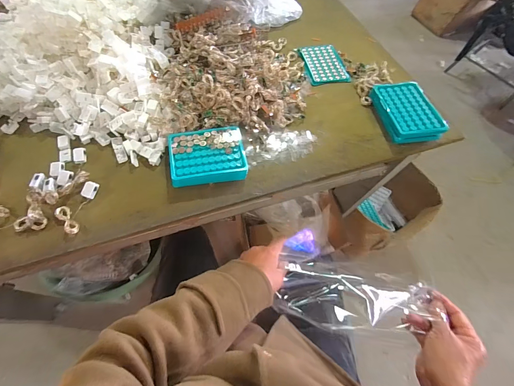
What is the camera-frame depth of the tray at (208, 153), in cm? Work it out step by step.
Edges: (168, 161), (245, 152)
Physical size across the line of sight ≈ 13.9 cm
Size in the image = √((245 - 168)² + (161 - 152)²) = 78 px
Focal length ≈ 280 px
Depth = focal length · physical size / size in the image = 280 · 13.9 / 78 = 49.9 cm
